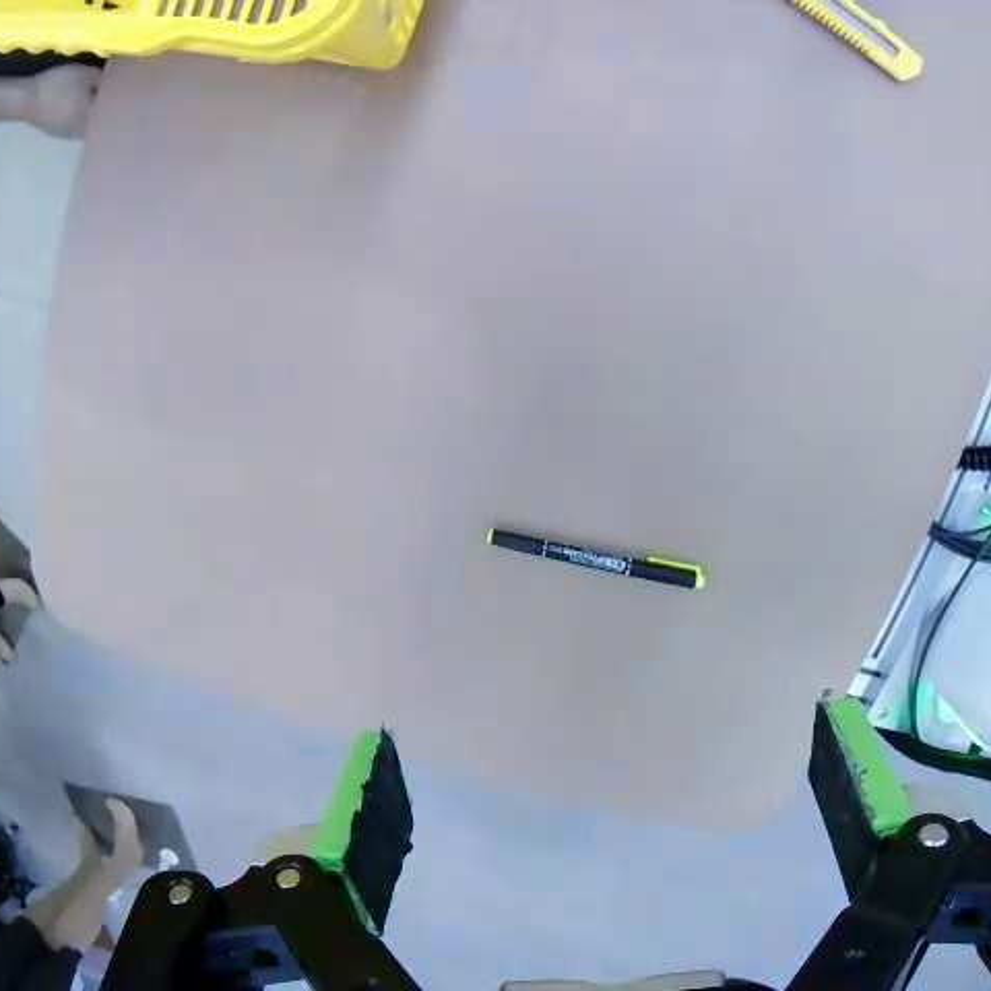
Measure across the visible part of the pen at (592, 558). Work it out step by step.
Real size ≈ 13.5 cm
Endpoints: (485, 538), (704, 579)
Size in the image = √((704 - 485)² + (579 - 538)²) = 223 px
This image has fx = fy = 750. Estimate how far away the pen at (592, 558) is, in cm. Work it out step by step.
Distance from the camera = focal length × real size / size in the image = 750 × 13.5 / 223 = 45.4 cm
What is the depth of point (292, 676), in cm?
48.9
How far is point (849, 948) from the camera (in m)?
0.07
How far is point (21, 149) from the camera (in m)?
1.17
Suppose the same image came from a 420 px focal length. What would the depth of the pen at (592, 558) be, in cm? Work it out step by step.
Distance from the camera = focal length × real size / size in the image = 420 × 13.5 / 223 = 25.4 cm
